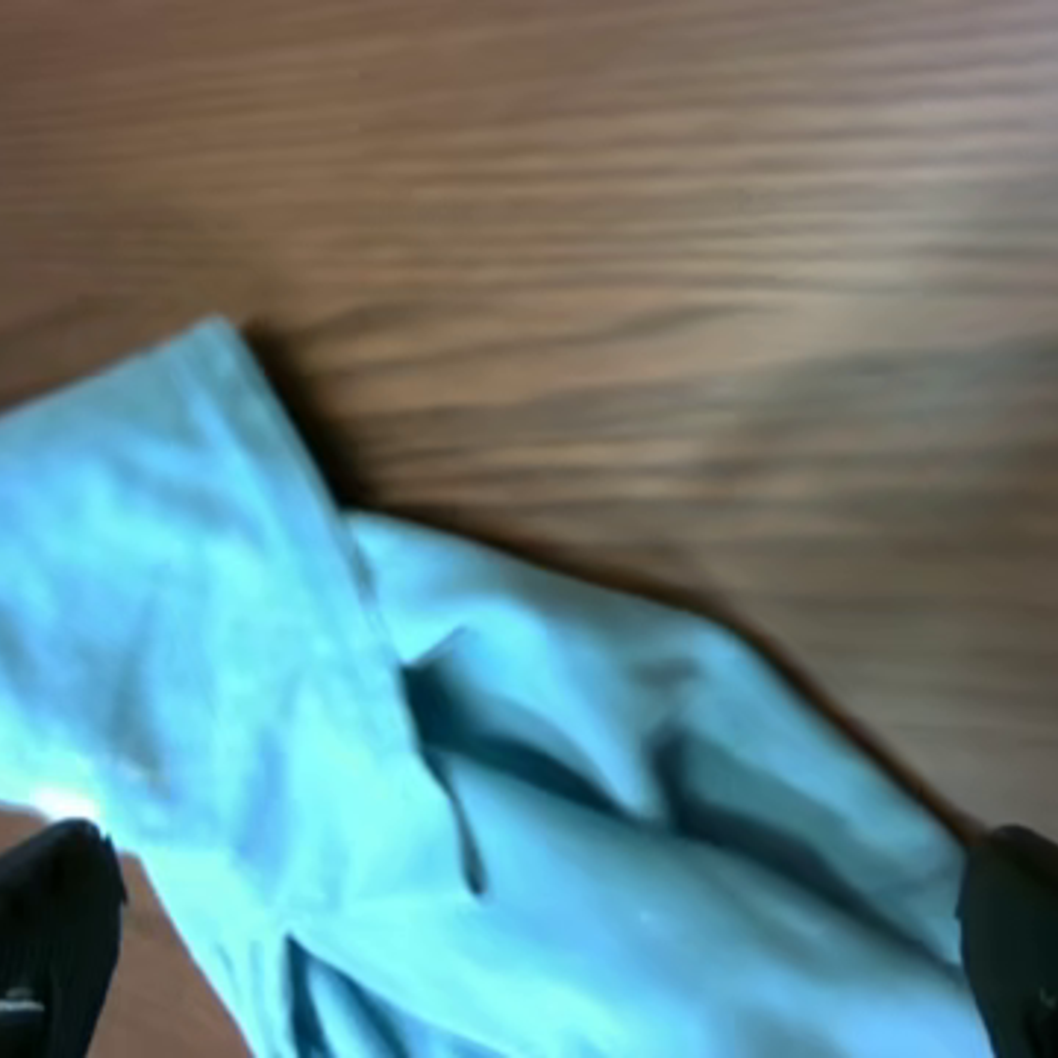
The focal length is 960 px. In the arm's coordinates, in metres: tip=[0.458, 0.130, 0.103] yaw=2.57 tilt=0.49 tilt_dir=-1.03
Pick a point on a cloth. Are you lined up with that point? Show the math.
Cloth: pixel (509, 833)
Going straight down, the gripper lands at: (776, 591)
Gap right in the picture ≈ -0.049 m
Gap up in the picture ≈ -0.054 m
Picture right, in the arm's axes = (cos(yaw), sin(yaw)) = (cos(2.57), sin(2.57)) = (-0.841, 0.541)
Picture up, in the arm's axes = (-sin(yaw), cos(yaw)) = (-0.541, -0.841)
Move = gap right · picture right + gap up · picture up = -0.049 · (-0.841, 0.541) + (-0.054) · (-0.541, -0.841) = (0.070, 0.019) m
Target = tip + move = (0.458, 0.130) + (0.070, 0.019) = (0.528, 0.149) m
Length of the move = √(0.070² + 0.019²) = 0.073 m
Lined up (within 0.02 m)? 0.073 ≥ 0.02, so no
